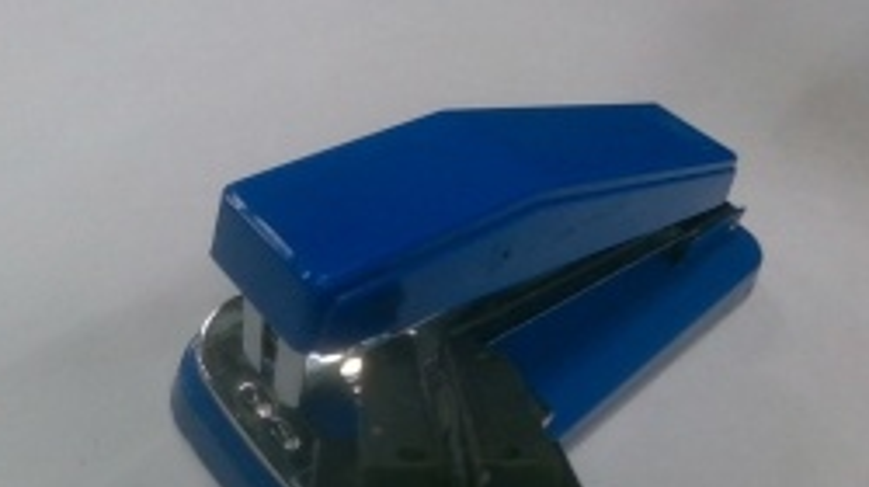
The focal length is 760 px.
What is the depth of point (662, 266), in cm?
16.3
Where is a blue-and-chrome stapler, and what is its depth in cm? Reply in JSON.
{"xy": [519, 227], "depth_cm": 9.4}
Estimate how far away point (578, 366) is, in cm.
14.5
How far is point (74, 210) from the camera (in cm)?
17.4
